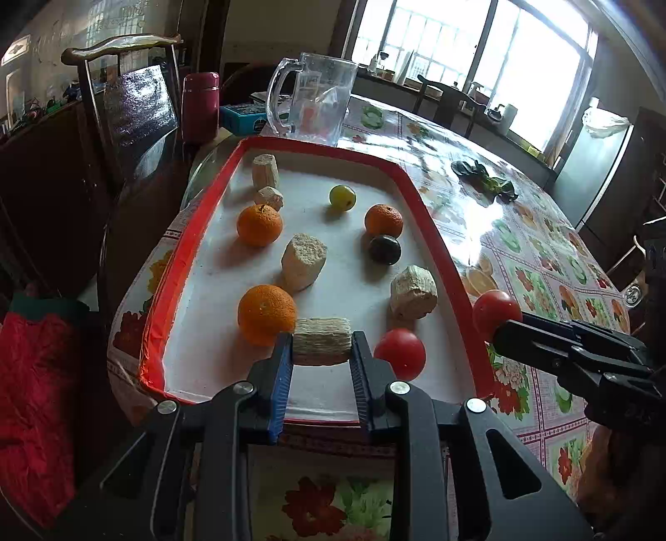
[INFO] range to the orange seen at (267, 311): 12.8 centimetres
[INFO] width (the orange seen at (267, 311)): 3.1 centimetres
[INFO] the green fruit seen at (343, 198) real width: 2.5 centimetres
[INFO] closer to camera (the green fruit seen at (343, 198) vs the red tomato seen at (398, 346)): The red tomato
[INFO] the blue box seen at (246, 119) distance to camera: 33.1 centimetres
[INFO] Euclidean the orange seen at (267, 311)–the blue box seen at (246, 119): 33.7 centimetres
